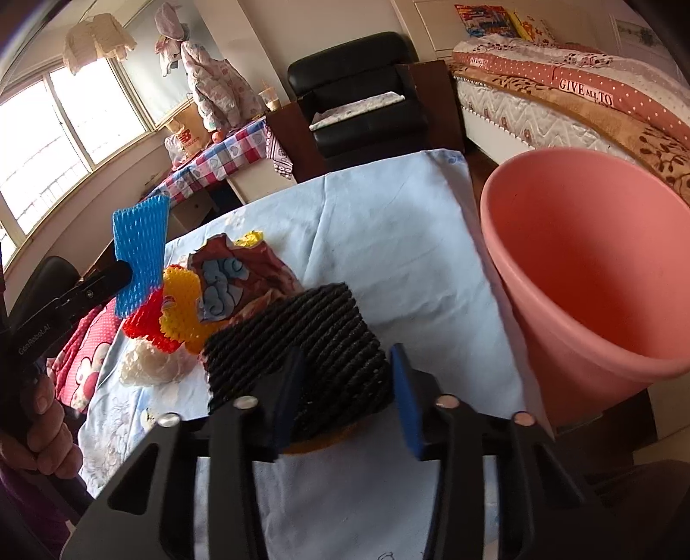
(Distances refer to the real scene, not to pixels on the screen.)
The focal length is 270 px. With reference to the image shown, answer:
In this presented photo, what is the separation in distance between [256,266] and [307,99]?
1.408 m

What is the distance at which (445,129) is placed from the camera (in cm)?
109.9

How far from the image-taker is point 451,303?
6.27 inches

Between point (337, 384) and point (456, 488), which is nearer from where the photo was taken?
point (456, 488)

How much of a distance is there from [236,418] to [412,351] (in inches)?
4.33

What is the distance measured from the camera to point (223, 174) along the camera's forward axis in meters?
1.327

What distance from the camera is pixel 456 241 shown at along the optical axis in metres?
0.184

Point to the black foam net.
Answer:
(332, 341)

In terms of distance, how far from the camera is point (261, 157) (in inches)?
50.24

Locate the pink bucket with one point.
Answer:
(595, 276)

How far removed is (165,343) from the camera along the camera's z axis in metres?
0.176

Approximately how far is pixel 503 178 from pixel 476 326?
128 millimetres

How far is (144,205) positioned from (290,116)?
1.220 metres

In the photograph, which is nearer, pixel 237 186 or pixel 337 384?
pixel 337 384

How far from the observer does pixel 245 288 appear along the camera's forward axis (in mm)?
184

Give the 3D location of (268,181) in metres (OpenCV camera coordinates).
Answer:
(-0.458, -0.602, 1.435)

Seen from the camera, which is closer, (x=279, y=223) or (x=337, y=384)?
(x=337, y=384)

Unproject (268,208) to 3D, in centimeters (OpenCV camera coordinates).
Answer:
(-10.7, -10.3, 34.3)

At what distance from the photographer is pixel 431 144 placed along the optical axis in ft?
3.828
